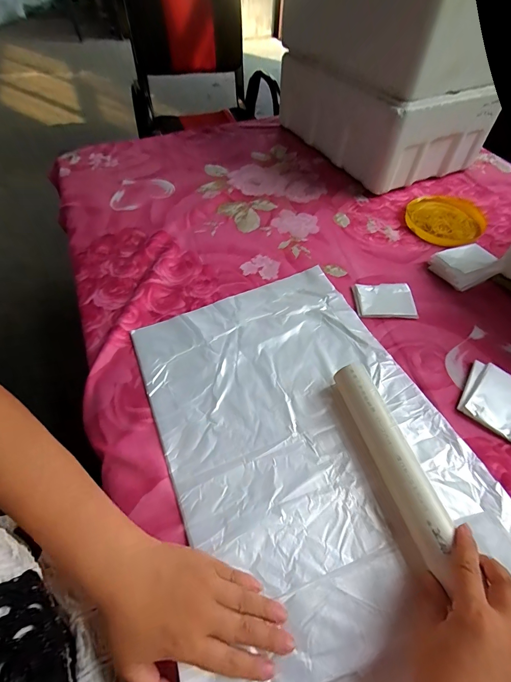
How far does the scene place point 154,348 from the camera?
1.471 ft

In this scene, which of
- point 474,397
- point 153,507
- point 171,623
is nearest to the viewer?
point 171,623

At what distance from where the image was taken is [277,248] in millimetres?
563

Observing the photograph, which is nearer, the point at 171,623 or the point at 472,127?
the point at 171,623

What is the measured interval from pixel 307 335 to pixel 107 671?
0.383 metres

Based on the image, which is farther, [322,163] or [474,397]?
[322,163]

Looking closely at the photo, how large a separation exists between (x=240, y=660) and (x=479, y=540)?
0.229 metres

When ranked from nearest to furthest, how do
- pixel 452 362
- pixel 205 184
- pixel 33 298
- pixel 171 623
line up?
pixel 171 623, pixel 452 362, pixel 205 184, pixel 33 298

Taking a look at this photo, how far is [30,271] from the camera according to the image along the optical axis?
149.9cm

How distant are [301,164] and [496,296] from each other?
0.457 m

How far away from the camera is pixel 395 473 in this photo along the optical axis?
320mm

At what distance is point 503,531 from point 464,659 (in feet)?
0.437

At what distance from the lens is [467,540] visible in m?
0.275

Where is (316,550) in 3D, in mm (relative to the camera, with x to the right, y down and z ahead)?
(57, 196, 312)

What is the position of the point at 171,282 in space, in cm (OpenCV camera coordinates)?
(-13.2, -9.2, 52.4)

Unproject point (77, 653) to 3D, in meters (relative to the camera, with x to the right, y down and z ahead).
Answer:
(-0.138, 0.241, 0.258)

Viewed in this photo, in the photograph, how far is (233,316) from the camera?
0.479 m

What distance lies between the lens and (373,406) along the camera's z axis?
35.5 cm

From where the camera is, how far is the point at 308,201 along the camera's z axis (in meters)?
0.636

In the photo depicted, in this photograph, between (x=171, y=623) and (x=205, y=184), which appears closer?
(x=171, y=623)

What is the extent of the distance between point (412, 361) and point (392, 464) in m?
0.163

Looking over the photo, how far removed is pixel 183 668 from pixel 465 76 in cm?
81.6

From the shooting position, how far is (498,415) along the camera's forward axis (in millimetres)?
382
